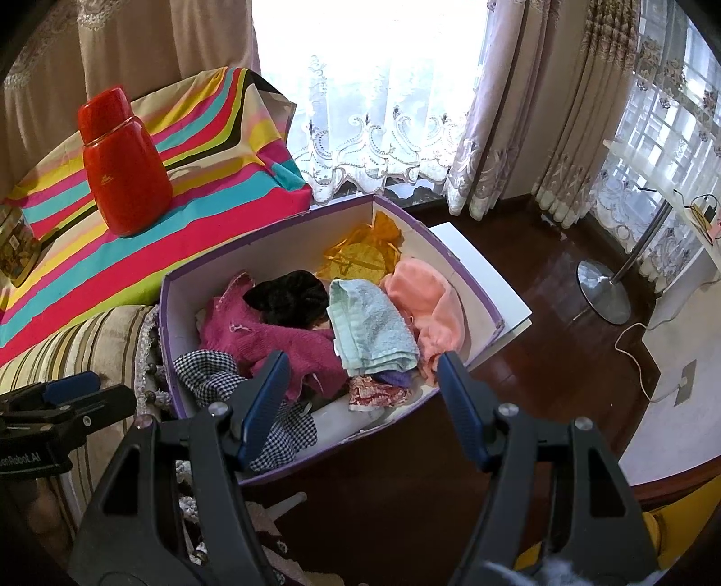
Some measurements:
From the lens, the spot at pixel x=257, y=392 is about 0.09 m away.
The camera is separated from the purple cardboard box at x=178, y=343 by 0.24 m.
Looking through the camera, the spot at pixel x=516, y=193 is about 1.32 m away.
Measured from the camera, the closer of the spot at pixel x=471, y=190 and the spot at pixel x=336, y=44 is the spot at pixel x=336, y=44.
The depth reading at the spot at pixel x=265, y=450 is 0.18 m.
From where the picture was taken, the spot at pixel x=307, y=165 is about 0.92 m away.
